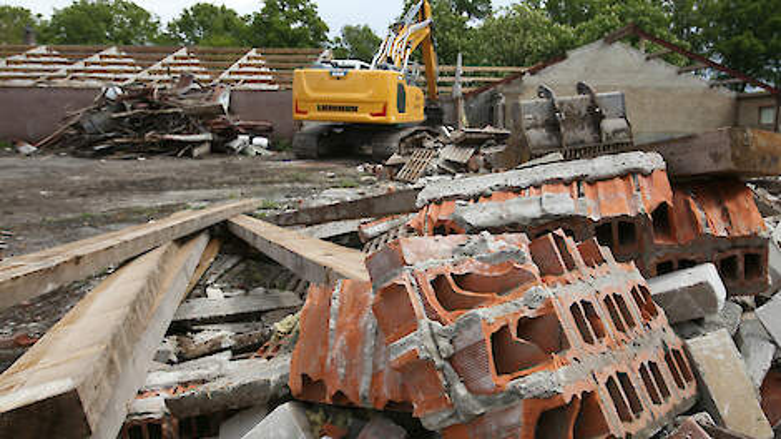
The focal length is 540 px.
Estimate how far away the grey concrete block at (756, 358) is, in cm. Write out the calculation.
Opposite edges: (758, 336), (758, 387)
Real span ~ 21.1 cm
Apparent span = 387 - 336 = 51 px
Depth = focal length * real span / apparent span = 540 * 21.1 / 51 = 223.4 cm
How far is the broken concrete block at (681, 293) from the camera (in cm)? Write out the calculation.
Opposite edges: (655, 300), (722, 282)
Real span ~ 28.5 cm
Apparent span = sqrt((722 - 655)**2 + (300 - 282)**2) = 69 px
Depth = focal length * real span / apparent span = 540 * 28.5 / 69 = 223.0 cm
